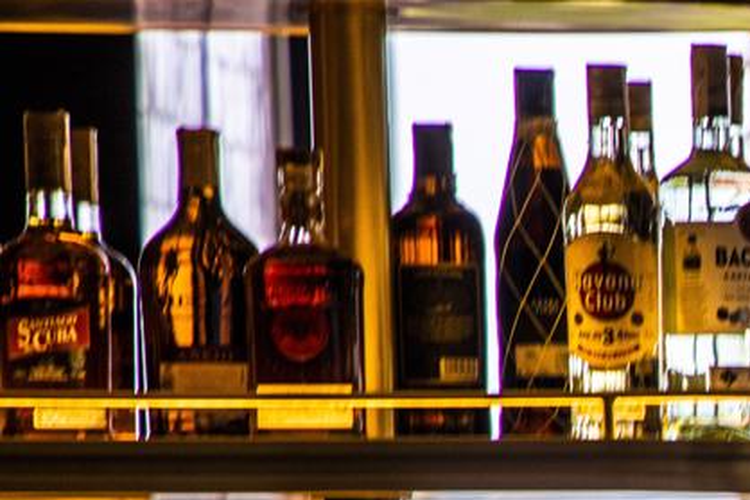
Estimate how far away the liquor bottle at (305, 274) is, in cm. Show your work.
Edges: (303, 148), (303, 435)
Actual size: about 22.6 cm
Size in the image = 435 - 148 = 287 px
Focal length: about 6960 px
Depth = focal length * actual size / size in the image = 6960 * 22.6 / 287 = 548.1 cm
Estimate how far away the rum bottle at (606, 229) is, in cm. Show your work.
Edges: (606, 63), (615, 437)
Actual size: about 29.5 cm
Size in the image = sqrt((615 - 606)^2 + (437 - 63)^2) = 374 px
Depth = focal length * actual size / size in the image = 6960 * 29.5 / 374 = 549.0 cm
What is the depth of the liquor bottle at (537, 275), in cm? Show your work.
Edges: (532, 67), (532, 438)
Actual size: about 29.6 cm
Size in the image = 438 - 67 = 371 px
Depth = focal length * actual size / size in the image = 6960 * 29.6 / 371 = 555.3 cm
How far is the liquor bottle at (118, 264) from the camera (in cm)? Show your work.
Edges: (84, 126), (139, 434)
Actual size: about 24.8 cm
Size in the image = sqrt((139 - 84)^2 + (434 - 126)^2) = 313 px
Depth = focal length * actual size / size in the image = 6960 * 24.8 / 313 = 551.5 cm
